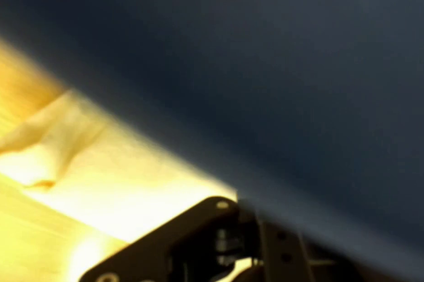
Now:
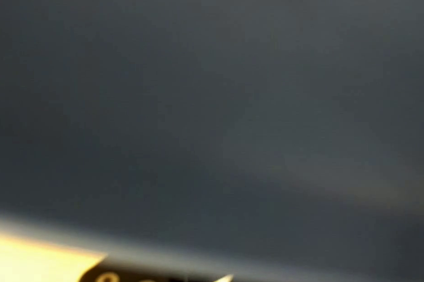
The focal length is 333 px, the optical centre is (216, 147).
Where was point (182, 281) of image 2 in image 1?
on the gripper
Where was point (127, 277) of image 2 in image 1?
on the gripper
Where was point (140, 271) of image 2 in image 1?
on the gripper
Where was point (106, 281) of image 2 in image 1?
on the gripper
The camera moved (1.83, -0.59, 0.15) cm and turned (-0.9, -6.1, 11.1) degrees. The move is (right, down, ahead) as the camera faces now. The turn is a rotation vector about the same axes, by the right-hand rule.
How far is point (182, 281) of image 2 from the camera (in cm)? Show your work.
Same point in image 1: it moves with the camera, so can't triangulate
Estimated depth ≈ 9.8 cm
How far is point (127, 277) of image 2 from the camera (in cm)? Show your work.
Same point in image 1: it moves with the camera, so can't triangulate
Estimated depth ≈ 8.5 cm
